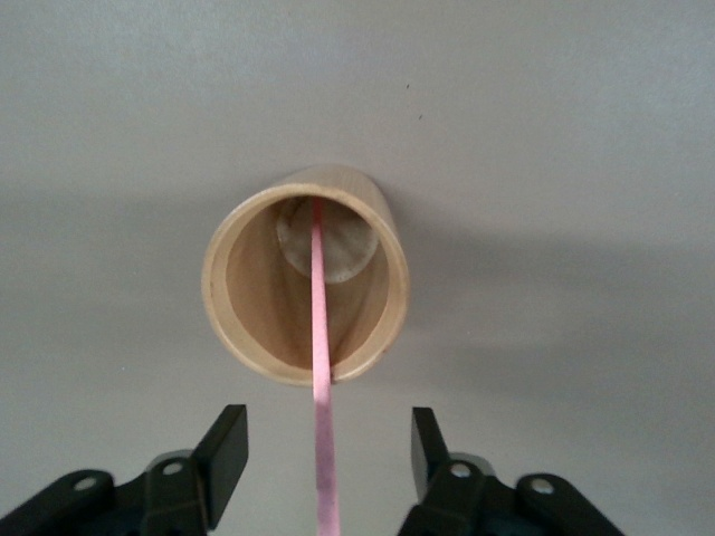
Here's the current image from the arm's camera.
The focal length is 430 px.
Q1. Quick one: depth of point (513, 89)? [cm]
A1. Roughly 25cm.

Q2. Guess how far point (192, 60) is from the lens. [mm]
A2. Looks like 256mm.

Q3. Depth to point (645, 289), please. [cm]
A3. It's about 29cm away.

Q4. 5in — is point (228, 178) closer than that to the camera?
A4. No.

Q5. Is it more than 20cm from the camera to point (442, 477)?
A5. No.

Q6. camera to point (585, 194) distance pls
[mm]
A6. It's about 271mm away.

